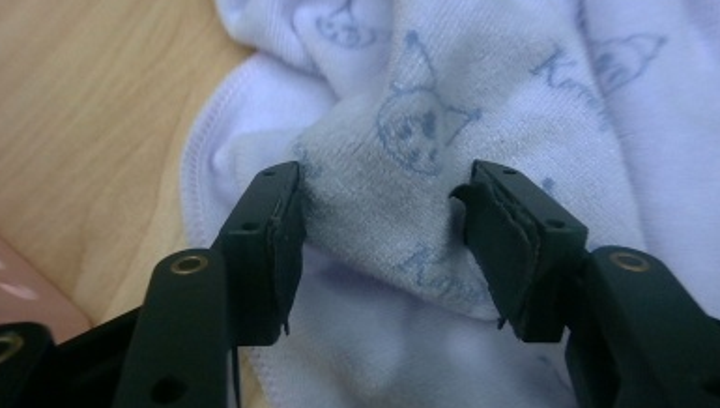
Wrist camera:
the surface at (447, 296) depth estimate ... 10.1 cm.
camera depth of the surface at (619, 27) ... 13.0 cm.
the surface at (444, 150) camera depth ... 10.7 cm.
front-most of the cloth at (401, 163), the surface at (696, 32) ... The cloth at (401, 163).
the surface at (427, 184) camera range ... 10.1 cm.
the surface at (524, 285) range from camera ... 7.8 cm.
